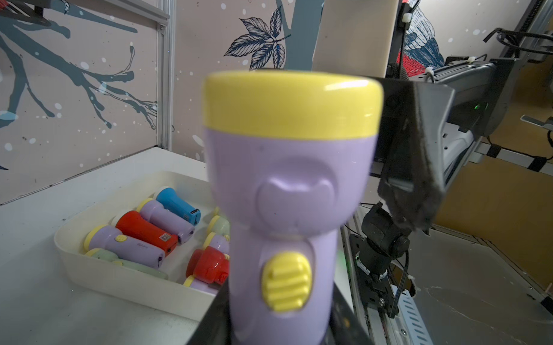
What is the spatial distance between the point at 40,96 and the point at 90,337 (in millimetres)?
487

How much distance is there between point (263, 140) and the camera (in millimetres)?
47

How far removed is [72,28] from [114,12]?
12.0 cm

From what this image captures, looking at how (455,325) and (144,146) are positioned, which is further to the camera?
(144,146)

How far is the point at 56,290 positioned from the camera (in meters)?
0.298

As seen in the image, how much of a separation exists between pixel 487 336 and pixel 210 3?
103.8cm

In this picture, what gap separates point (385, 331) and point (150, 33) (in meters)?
0.955

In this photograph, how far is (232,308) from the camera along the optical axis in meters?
0.067

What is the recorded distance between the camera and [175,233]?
40.3 cm

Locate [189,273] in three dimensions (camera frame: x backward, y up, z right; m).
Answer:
(-0.335, -0.154, -0.142)

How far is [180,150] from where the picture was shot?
84.5 cm

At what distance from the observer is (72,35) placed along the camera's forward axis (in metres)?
0.463

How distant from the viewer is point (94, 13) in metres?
0.489

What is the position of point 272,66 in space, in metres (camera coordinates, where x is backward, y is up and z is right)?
(-0.650, 0.326, -0.012)

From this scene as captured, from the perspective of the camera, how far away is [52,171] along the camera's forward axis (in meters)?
0.498

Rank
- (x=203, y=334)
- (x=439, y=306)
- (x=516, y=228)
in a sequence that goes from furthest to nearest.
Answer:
(x=516, y=228) > (x=439, y=306) > (x=203, y=334)

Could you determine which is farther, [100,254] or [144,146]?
[144,146]

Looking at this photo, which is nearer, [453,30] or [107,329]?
[107,329]

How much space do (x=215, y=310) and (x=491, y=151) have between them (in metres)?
0.901

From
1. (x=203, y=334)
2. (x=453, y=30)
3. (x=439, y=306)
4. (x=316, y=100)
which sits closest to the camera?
(x=316, y=100)

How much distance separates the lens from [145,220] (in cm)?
41.7

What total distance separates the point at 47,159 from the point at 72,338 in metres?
0.428

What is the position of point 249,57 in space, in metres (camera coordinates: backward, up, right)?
(-0.656, 0.356, -0.087)
